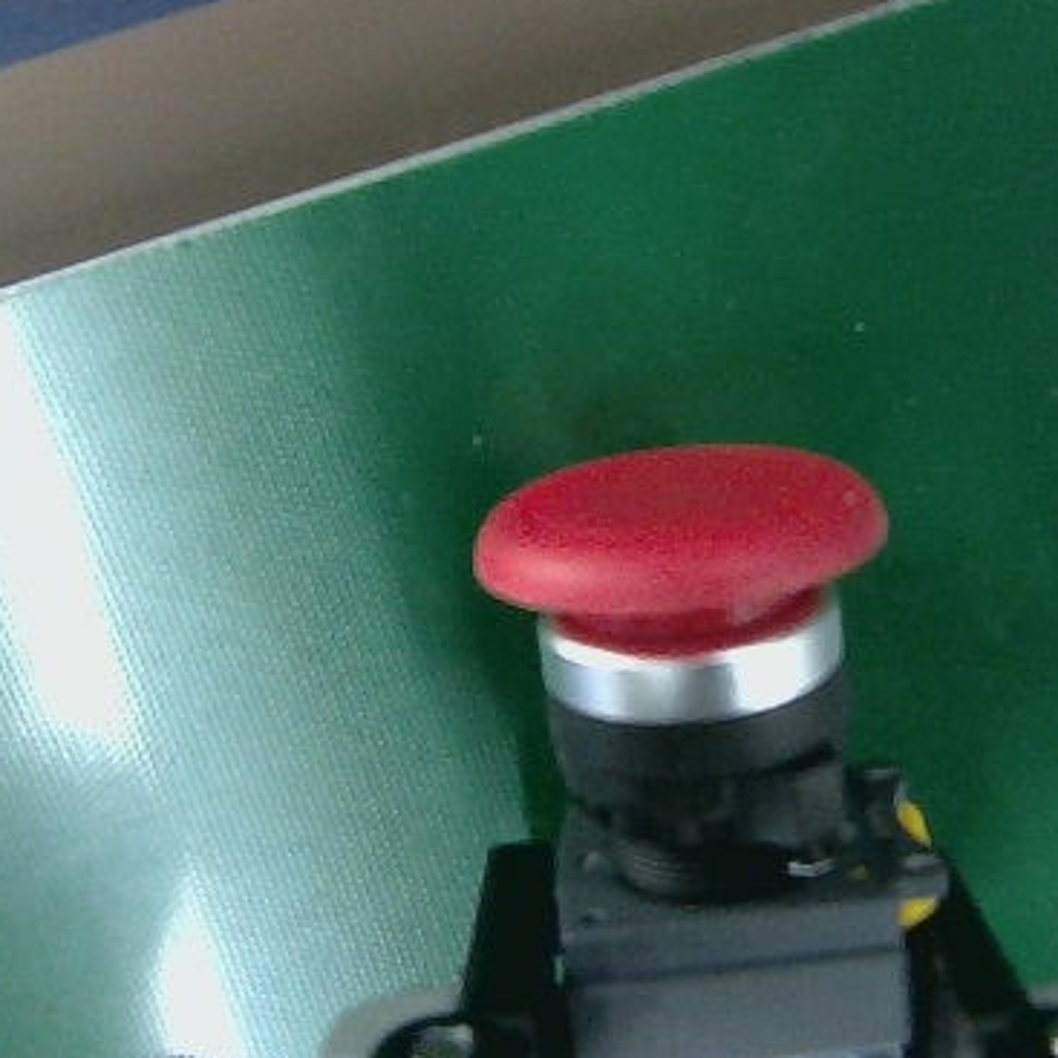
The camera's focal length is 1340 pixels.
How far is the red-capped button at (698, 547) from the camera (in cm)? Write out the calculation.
True size ≈ 4.2 cm
Edges: (476, 559), (882, 538)
Size in pixels = sqrt((882 - 476)^2 + (559 - 538)^2) = 407 px
Depth = focal length * true size / size in pixels = 1340 * 4.2 / 407 = 13.8 cm
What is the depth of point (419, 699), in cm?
15.3
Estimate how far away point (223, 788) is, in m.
0.153
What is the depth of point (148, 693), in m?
0.151
